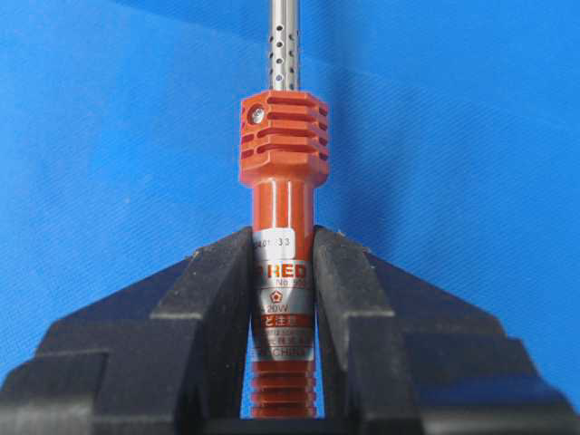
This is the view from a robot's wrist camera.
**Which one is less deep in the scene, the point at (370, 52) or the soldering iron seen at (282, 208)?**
the soldering iron seen at (282, 208)

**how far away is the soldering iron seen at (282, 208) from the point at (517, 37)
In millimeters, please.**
about 102mm

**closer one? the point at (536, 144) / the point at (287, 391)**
the point at (287, 391)

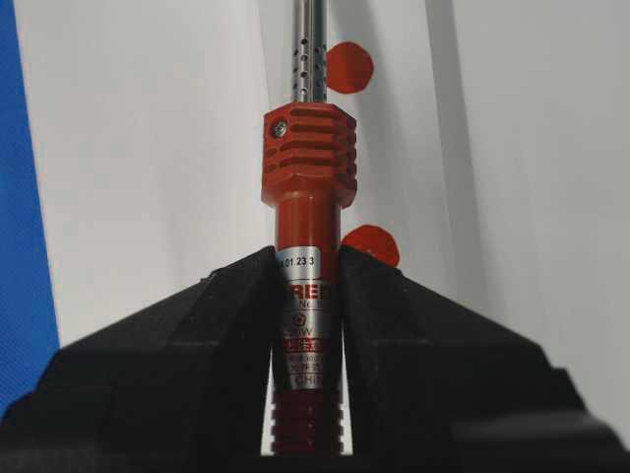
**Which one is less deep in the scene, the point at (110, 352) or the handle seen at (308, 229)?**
the point at (110, 352)

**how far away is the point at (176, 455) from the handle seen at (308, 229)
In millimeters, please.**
about 93mm

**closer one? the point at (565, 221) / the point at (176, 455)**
the point at (176, 455)

